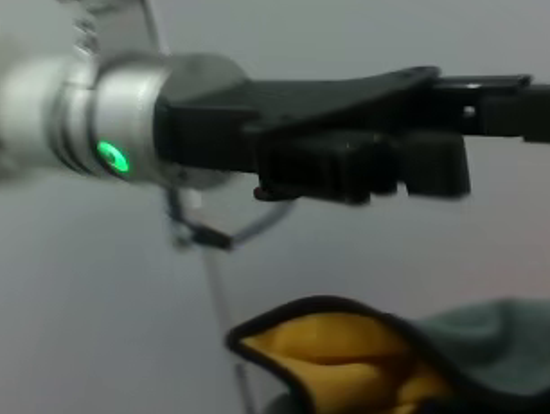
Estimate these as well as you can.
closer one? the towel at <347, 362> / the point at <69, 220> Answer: The towel at <347, 362>.
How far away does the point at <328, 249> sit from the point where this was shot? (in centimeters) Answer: 70.3 centimeters.
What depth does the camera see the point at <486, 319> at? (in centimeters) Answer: 53.9 centimeters.
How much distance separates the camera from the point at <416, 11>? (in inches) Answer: 28.9 inches.
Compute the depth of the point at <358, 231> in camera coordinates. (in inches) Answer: 27.9 inches.
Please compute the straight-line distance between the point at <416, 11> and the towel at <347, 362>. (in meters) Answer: 0.291 meters.
